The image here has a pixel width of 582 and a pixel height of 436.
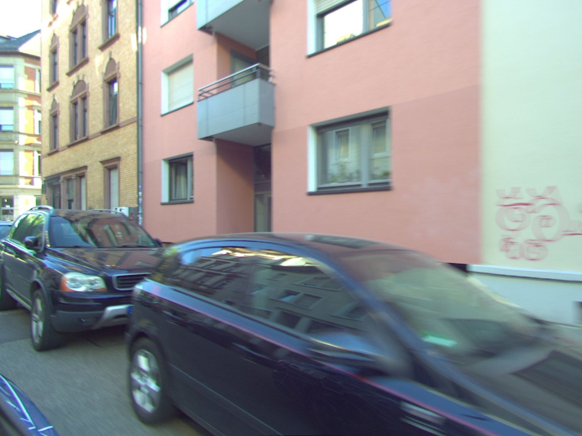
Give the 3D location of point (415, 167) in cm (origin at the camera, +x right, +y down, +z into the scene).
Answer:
(200, -78, 573)

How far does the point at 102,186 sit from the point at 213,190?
768cm

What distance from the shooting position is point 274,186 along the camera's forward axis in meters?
7.98

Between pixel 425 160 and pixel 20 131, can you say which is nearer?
pixel 425 160

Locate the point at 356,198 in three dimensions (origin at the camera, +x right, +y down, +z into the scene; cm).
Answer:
(119, -34, 652)

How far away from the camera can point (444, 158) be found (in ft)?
18.0

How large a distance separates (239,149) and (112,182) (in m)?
7.39

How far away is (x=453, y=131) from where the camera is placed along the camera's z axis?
209 inches

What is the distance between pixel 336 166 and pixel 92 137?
12296mm

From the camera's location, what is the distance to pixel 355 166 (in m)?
7.34

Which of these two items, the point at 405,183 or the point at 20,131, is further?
the point at 20,131

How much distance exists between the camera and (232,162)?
9831 millimetres

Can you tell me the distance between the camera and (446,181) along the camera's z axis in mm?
5398

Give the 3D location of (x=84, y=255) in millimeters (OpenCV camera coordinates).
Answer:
(-2564, 459, 4612)

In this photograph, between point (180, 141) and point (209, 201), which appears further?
point (180, 141)

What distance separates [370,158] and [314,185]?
1329 millimetres

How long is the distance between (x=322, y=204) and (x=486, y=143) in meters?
3.07

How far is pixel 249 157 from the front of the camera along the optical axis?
1027 cm

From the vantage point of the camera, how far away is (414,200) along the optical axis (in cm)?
577

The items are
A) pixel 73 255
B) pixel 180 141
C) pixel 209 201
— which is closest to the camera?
pixel 73 255

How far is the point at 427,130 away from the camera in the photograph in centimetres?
562

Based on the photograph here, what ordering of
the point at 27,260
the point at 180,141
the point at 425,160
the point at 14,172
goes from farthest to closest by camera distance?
the point at 14,172 → the point at 180,141 → the point at 425,160 → the point at 27,260

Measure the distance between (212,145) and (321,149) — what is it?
11.4ft
